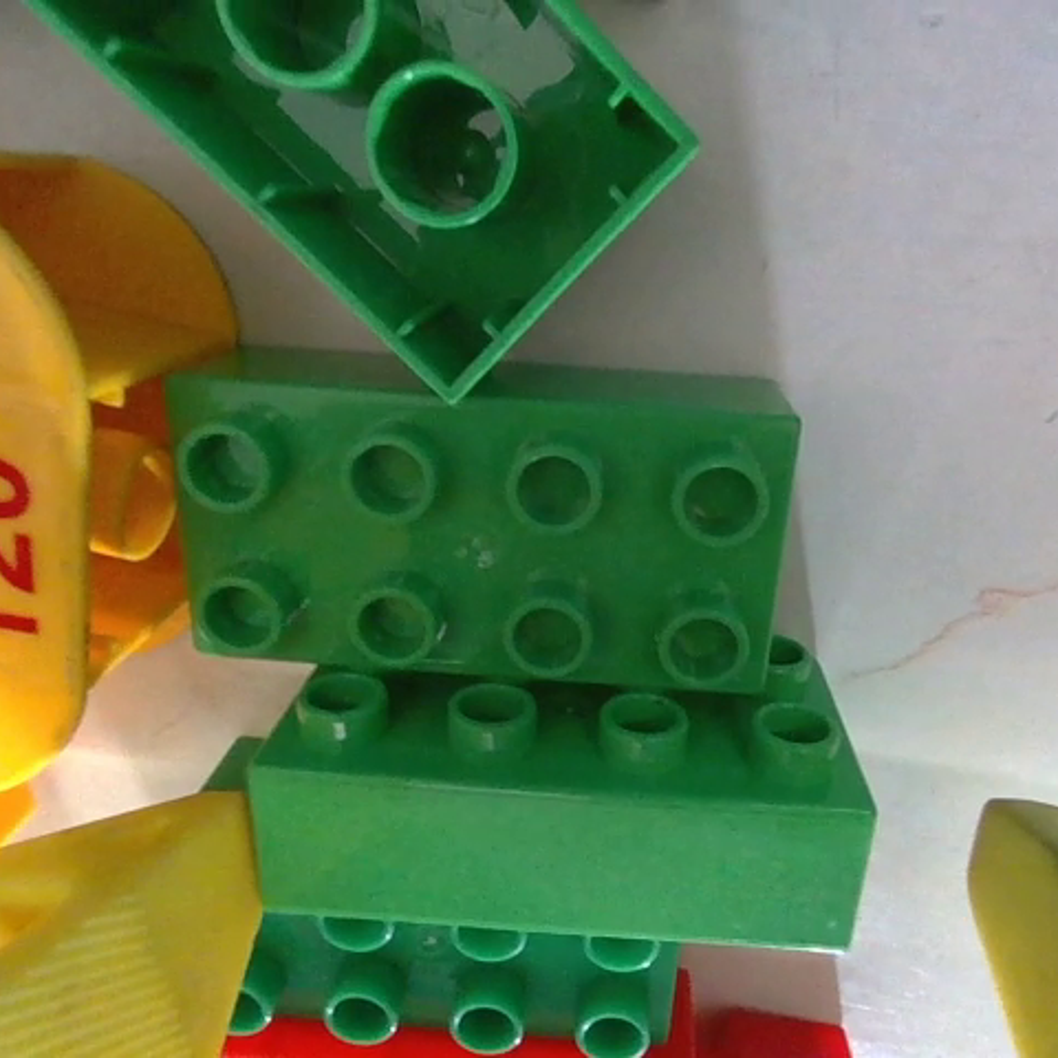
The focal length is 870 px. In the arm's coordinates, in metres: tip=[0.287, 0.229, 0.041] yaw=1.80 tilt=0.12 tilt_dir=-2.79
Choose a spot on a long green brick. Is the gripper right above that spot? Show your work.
Long green brick: at (560, 816)
Going straight down, the gripper lands at: (623, 838)
Gap right in the picture ≈ -0.007 m
Gap up in the picture ≈ 0.007 m
Picture right, in the arm's axes = (cos(yaw), sin(yaw)) = (cos(1.80), sin(1.80)) = (-0.227, 0.974)
Picture up, in the arm's axes = (-sin(yaw), cos(yaw)) = (-0.974, -0.227)
Move = gap right × picture right + gap up × picture up = -0.007 × (-0.227, 0.974) + 0.007 × (-0.974, -0.227) = (-0.005, -0.008) m
New position = tip + move = (0.287, 0.229) + (-0.005, -0.008) = (0.282, 0.221) m
Length of the move = √((-0.005)² + (-0.008)²) = 0.009 m
Lined up (within 0.02 m)? 0.009 < 0.02, so yes
